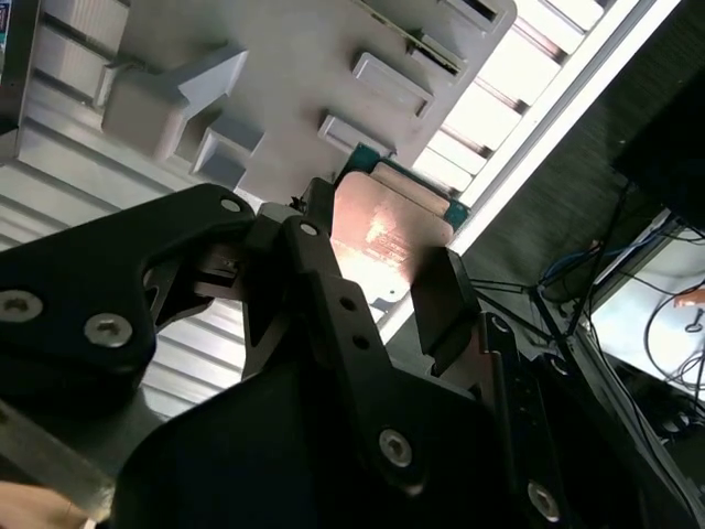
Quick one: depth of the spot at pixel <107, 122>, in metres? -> ~0.182 metres
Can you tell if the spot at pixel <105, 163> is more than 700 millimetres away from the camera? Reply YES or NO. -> NO
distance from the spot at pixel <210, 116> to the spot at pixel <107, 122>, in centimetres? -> ~14.4 centimetres
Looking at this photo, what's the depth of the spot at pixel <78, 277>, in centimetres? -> ~6.9 centimetres
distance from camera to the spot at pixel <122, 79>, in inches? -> ~6.8 inches
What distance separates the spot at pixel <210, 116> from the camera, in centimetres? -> ~31.8 centimetres
